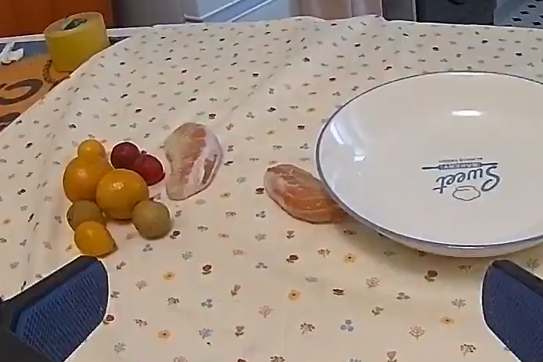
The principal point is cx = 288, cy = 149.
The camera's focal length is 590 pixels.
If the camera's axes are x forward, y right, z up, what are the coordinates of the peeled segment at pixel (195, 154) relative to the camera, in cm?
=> 45.2, -7.6, -2.4
